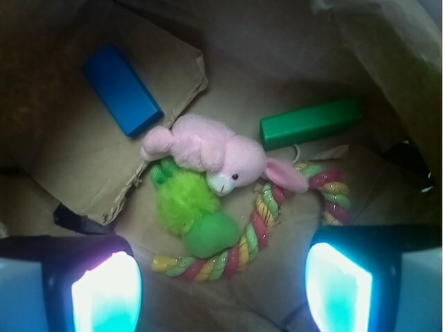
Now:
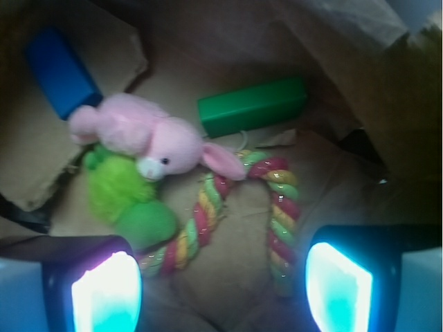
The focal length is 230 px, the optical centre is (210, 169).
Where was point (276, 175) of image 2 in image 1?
[332, 186]
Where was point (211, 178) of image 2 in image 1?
[269, 189]
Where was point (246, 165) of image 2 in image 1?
[306, 179]
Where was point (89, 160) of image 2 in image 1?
[157, 175]
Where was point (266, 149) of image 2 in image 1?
[319, 162]
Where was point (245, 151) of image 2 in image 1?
[302, 165]
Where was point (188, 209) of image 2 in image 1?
[244, 216]
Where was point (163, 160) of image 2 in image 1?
[234, 176]
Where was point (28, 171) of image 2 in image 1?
[91, 185]
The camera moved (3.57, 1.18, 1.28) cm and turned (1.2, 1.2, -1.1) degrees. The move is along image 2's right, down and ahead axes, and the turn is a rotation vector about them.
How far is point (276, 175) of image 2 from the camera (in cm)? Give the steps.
In image 1: (332, 186)
Lens distortion: small
Corrected for the turn = (332, 186) rotated by (-1.2, -1.2, 1.1) degrees = (326, 193)
Disparity in x = 326 - 276 = 50 px
Pixels from centre = 326 - 210 = 116 px
Depth = (focal length · move right - pixels from centre · move ahead) / disparity = (230 · 3.57 - 116 · 1.28) / 50 = (821.1 - 148.48) / 50 = 672.62 / 50 = 13.5 cm
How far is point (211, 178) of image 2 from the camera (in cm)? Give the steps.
In image 1: (269, 189)
Lens distortion: small
Corrected for the turn = (269, 189) rotated by (-1.2, -1.2, 1.1) degrees = (264, 195)
Disparity in x = 264 - 211 = 53 px
Pixels from centre = 264 - 210 = 54 px
Depth = (focal length · move right - pixels from centre · move ahead) / disparity = (230 · 3.57 - 54 · 1.28) / 53 = (821.1 - 69.12) / 53 = 751.98 / 53 = 14.2 cm
